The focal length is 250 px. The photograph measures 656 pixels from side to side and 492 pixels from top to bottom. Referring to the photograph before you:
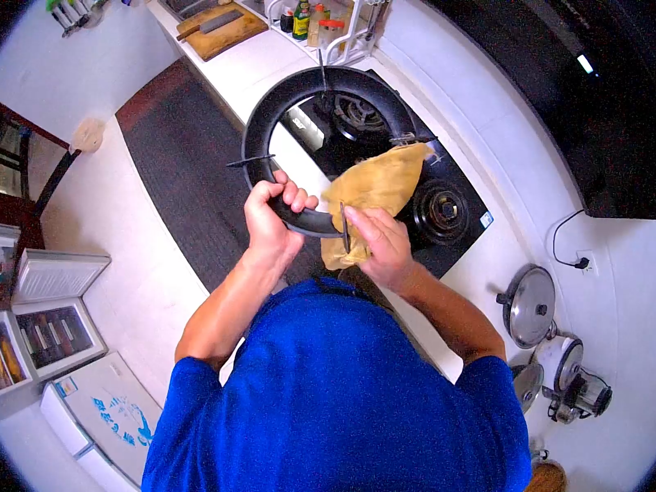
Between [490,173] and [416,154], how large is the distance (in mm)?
679

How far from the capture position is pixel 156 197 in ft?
4.693

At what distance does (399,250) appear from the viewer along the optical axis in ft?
0.997

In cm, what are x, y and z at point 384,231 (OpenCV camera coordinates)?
(6.8, -1.7, 29.9)

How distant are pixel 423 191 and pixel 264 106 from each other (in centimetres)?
62.2

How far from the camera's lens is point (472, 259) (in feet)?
2.652

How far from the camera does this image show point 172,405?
24.0 centimetres

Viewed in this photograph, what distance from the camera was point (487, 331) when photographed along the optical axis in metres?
0.344

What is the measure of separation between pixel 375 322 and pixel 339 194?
0.689 feet

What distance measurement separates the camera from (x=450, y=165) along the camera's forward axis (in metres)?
0.775

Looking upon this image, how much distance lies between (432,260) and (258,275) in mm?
618

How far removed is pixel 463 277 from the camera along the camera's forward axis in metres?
0.804

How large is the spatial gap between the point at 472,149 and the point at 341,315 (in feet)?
2.615

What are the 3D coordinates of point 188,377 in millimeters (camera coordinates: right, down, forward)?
(-201, 187, 284)

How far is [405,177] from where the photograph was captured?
12.74 inches

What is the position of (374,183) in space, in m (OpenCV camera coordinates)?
(0.067, -0.090, 0.351)

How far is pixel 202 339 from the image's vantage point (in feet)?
1.029
